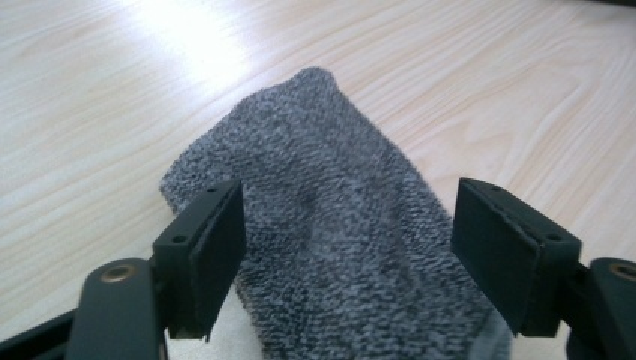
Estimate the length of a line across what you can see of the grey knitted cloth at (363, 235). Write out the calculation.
Real size ≈ 7.9 cm
Edge pixels: (248, 309), (430, 193)
Apparent size = √((430 − 248)² + (309 − 193)²) = 216 px
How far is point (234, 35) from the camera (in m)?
0.228
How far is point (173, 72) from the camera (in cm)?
20.7
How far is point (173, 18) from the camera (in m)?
0.238
